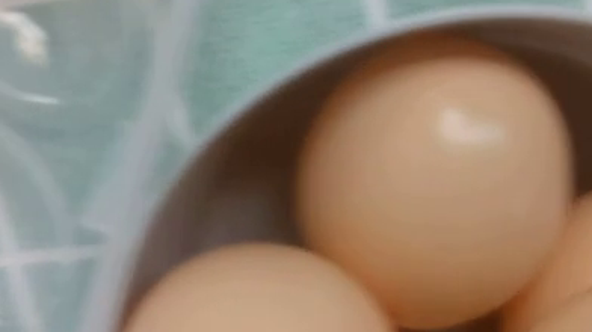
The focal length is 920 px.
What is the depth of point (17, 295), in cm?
18.4
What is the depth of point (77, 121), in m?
0.170
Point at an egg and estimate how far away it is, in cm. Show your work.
Location: (437, 165)
Edge pixels: (353, 273), (529, 72)
Apparent size = √((529 − 353)² + (273 − 72)²) = 267 px
Real size ≈ 3.9 cm
Depth = focal length × real size / apparent size = 920 × 3.9 / 267 = 13.4 cm
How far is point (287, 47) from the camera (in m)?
0.166
